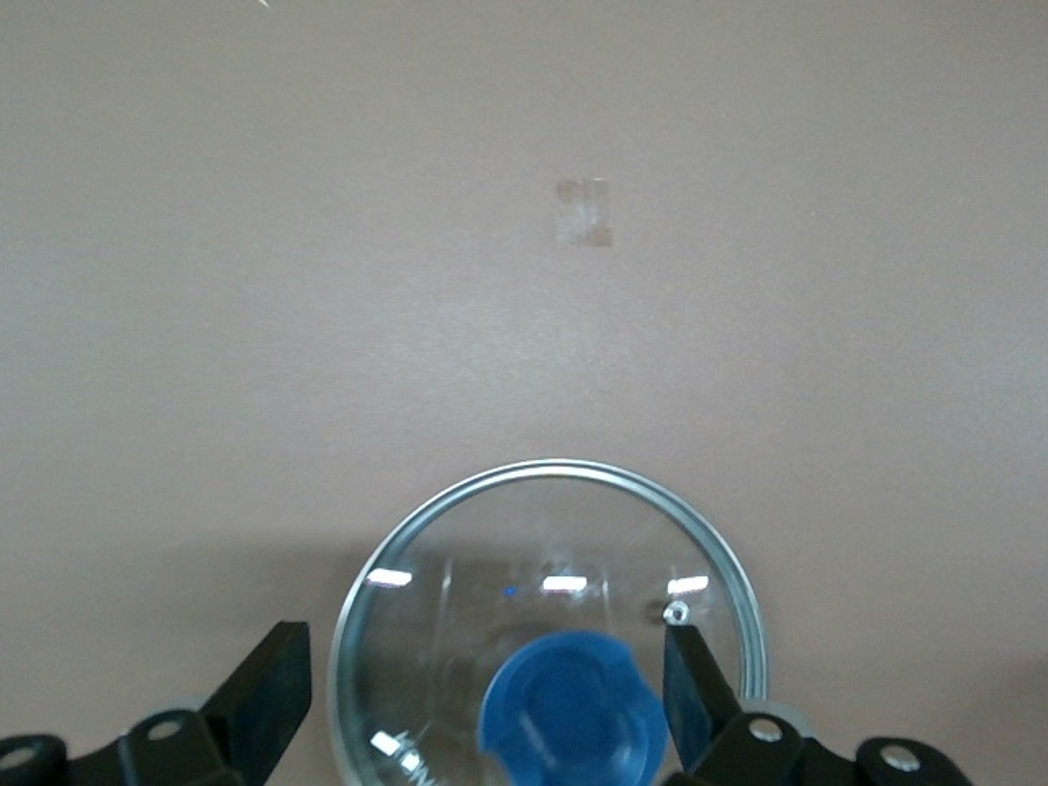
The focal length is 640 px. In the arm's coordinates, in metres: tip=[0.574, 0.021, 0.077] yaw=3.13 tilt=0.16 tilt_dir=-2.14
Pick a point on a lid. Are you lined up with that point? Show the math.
Lid: at (492, 541)
Spot straight below the gripper: (484, 569)
Error right in the picture ≈ 0.003 m
Error up in the picture ≈ 0.011 m
Picture right, in the arm's axes = (cos(yaw), sin(yaw)) = (cos(3.13), sin(3.13)) = (-1.000, 0.012)
Picture up, in the arm's axes = (-sin(yaw), cos(yaw)) = (-0.012, -1.000)
Move = error right · picture right + error up · picture up = 0.003 · (-1.000, 0.012) + 0.011 · (-0.012, -1.000) = (-0.003, -0.011) m
New position = tip + move = (0.574, 0.021) + (-0.003, -0.011) = (0.571, 0.010) m
Length of the move = √((-0.003)² + (-0.011)²) = 0.011 m
Lined up (within 0.02 m)? 0.011 < 0.02, so yes
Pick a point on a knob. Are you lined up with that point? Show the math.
Knob: at (573, 722)
Spot straight below the gripper: (484, 569)
Error right in the picture ≈ 0.026 m
Error up in the picture ≈ -0.038 m
Picture right, in the arm's axes = (cos(yaw), sin(yaw)) = (cos(3.13), sin(3.13)) = (-1.000, 0.012)
Picture up, in the arm's axes = (-sin(yaw), cos(yaw)) = (-0.012, -1.000)
Move = error right · picture right + error up · picture up = 0.026 · (-1.000, 0.012) + (-0.038) · (-0.012, -1.000) = (-0.026, 0.038) m
New position = tip + move = (0.574, 0.021) + (-0.026, 0.038) = (0.548, 0.059) m
Length of the move = √((-0.026)² + 0.038²) = 0.046 m
Lined up (within 0.02 m)? 0.046 ≥ 0.02, so no
